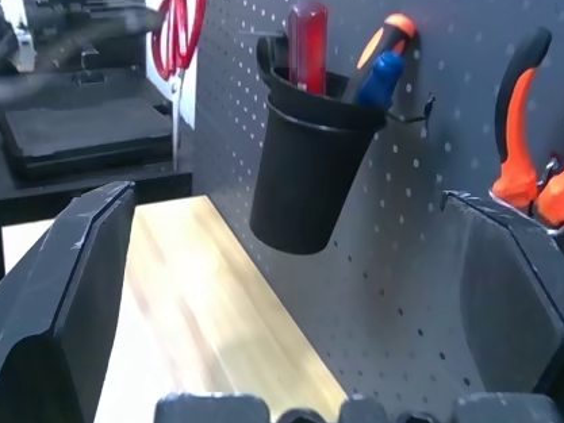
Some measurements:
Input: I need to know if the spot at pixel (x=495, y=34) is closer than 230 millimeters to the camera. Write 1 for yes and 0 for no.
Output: 0
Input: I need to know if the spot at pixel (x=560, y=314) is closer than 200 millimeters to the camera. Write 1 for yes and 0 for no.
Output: 1
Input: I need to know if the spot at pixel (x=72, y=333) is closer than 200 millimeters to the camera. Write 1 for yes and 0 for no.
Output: 1
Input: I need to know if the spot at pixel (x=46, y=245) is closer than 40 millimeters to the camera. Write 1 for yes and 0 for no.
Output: 0
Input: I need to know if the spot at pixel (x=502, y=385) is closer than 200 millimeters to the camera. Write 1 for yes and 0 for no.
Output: 1
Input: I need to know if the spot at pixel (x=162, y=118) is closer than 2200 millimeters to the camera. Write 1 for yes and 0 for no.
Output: 1
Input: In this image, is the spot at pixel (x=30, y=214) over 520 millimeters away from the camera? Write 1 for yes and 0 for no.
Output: 1
